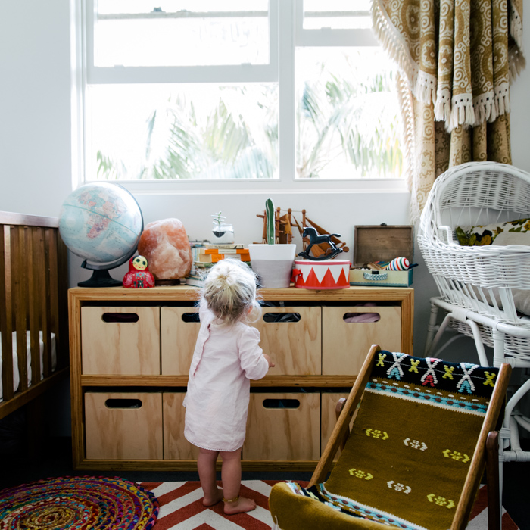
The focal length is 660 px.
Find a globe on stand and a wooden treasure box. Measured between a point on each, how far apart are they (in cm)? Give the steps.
Globe on stand: pixel (101, 229), depth ≈ 224.6 cm
Wooden treasure box: pixel (381, 251), depth ≈ 253.0 cm
Gap across the image ≈ 101.5 cm
Depth gap = 253.0 − 224.6 = 28.4 cm
Total distance = √(gap across the image² + depth gap²) = √(101.5² + 28.4²) = 105.4 cm
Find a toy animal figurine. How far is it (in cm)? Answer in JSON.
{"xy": [319, 241], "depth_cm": 230.0}
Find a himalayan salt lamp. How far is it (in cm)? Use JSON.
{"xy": [166, 249], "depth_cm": 232.6}
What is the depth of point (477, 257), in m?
1.998
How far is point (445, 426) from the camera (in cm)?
186.7
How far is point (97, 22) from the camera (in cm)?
266.8
